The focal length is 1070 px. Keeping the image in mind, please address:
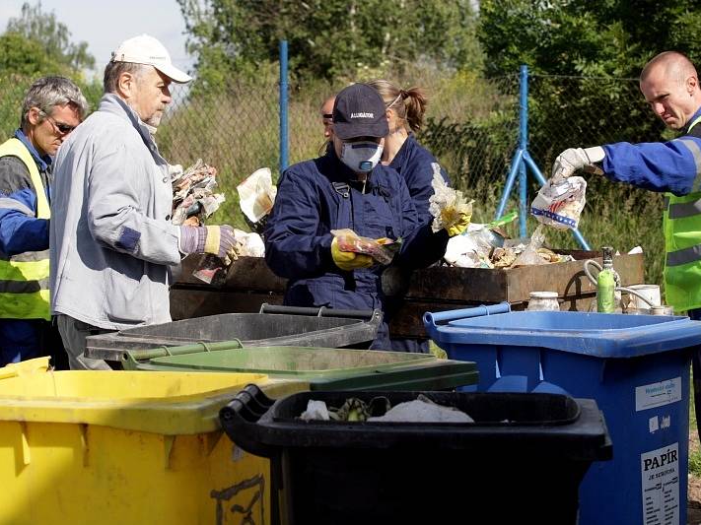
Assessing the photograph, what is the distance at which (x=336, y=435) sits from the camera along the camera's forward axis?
2.17 meters

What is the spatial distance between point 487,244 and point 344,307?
56.7 inches

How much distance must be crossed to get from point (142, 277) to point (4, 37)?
38733 millimetres

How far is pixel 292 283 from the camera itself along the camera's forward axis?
448 cm

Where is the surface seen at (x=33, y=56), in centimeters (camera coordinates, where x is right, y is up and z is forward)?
(-1150, 746, 3880)

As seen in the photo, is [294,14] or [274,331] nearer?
[274,331]

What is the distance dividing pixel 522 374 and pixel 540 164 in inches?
286

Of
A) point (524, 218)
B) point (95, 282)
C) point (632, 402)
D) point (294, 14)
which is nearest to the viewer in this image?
point (632, 402)

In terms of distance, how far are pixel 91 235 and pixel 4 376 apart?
39.3 inches

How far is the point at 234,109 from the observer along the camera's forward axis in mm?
9207

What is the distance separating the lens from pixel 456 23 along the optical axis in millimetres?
29262

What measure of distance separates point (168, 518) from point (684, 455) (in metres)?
1.83

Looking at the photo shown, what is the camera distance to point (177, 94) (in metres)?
8.46

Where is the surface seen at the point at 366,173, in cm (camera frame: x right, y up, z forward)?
(7, 37, 443)

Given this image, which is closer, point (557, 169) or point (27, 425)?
point (27, 425)

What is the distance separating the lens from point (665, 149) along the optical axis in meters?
4.20

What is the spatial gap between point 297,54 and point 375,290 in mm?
22487

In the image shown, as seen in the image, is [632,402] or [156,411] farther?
[632,402]

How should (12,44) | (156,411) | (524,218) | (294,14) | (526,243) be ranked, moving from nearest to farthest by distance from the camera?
(156,411) → (526,243) → (524,218) → (294,14) → (12,44)

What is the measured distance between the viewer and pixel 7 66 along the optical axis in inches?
1418

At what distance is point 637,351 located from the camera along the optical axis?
3.21 meters

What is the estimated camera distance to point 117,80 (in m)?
4.14

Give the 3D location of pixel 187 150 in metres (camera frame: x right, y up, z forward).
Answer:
(-1.40, 0.97, 9.21)
